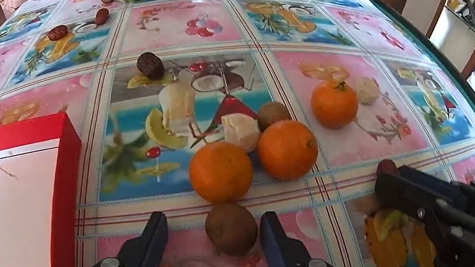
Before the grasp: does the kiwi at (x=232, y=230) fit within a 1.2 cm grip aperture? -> nope
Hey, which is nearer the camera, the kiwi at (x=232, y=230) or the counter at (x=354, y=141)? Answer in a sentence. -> The kiwi is closer to the camera.
